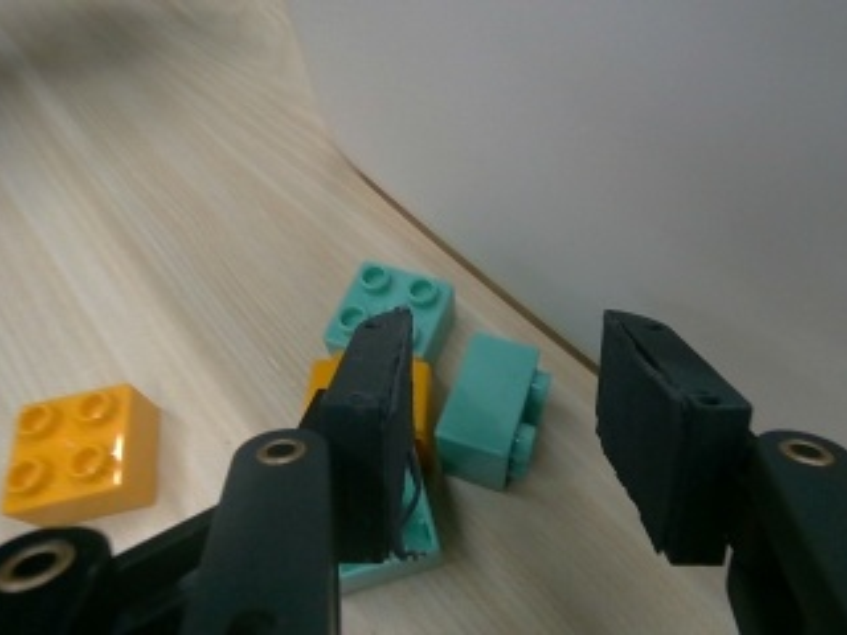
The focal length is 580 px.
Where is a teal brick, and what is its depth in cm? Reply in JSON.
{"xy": [490, 416], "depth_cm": 14.3}
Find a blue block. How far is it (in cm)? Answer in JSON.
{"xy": [427, 554], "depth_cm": 14.3}
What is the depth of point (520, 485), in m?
0.165
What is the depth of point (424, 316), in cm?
17.4
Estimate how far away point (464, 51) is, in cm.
12.7
